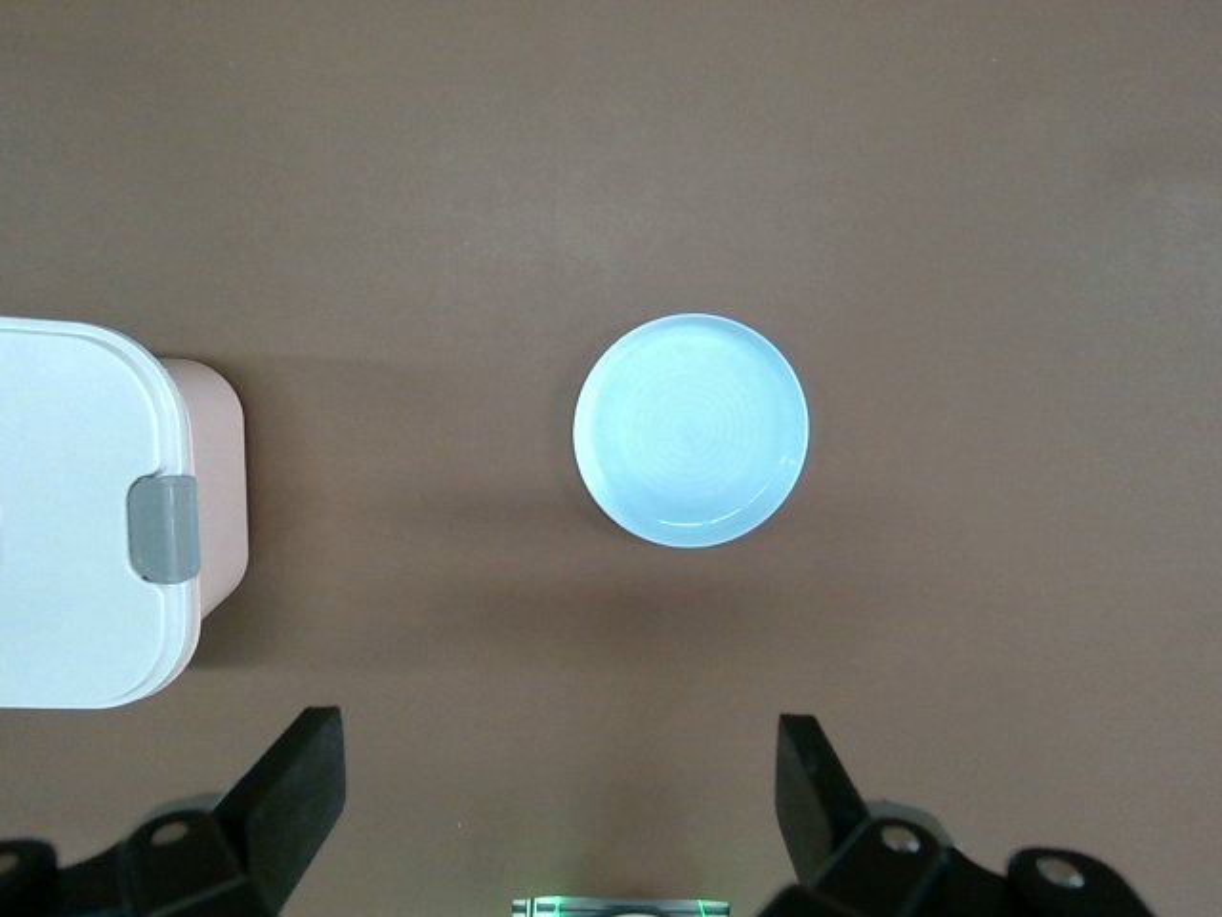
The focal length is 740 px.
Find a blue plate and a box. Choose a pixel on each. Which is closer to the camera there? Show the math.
Blue plate: at (690, 428), depth ≈ 59.4 cm
Box: at (79, 516), depth ≈ 43.4 cm
Comparison: 43.4 < 59.4
Closer: box
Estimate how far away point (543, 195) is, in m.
0.56
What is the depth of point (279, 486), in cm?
59.6
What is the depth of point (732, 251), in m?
0.58
